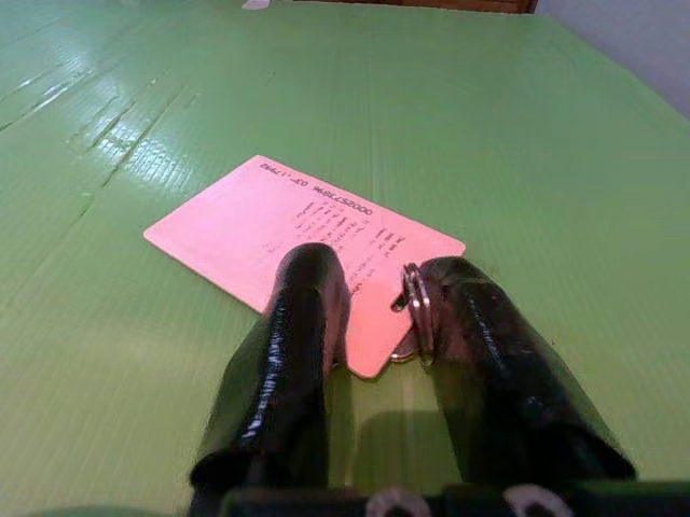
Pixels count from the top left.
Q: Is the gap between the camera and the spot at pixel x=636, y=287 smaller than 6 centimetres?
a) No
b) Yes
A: a
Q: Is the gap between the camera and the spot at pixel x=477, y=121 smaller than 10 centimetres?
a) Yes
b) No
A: b
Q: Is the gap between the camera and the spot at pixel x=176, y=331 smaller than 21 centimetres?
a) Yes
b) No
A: a
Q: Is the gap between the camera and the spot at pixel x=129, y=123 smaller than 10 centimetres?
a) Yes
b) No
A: b
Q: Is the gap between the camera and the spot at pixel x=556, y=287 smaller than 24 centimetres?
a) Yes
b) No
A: a
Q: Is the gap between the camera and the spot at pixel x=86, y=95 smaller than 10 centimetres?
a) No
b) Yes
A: a
